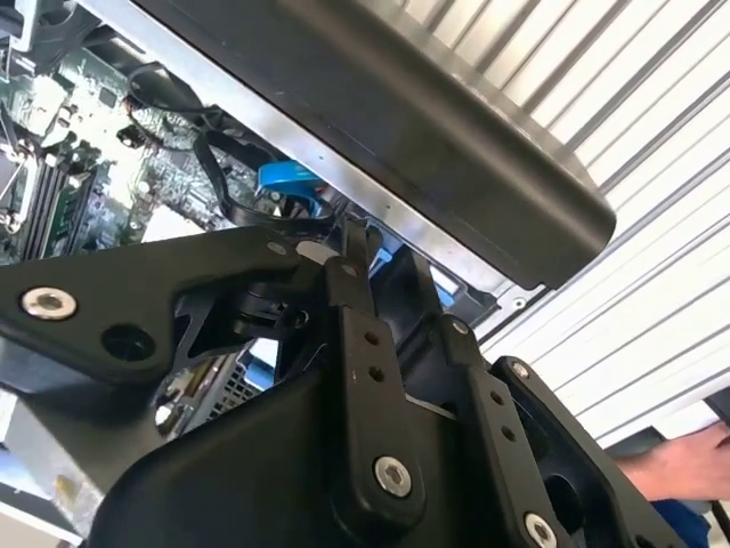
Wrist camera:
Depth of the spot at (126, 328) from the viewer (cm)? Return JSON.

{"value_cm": 7.1}

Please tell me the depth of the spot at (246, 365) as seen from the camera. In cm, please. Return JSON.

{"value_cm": 23.6}

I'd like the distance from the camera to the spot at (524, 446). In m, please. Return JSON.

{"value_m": 0.083}

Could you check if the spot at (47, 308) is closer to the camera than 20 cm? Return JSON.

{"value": true}

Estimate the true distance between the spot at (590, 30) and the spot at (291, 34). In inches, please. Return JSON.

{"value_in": 7.7}

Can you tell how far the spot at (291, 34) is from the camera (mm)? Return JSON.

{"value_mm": 134}

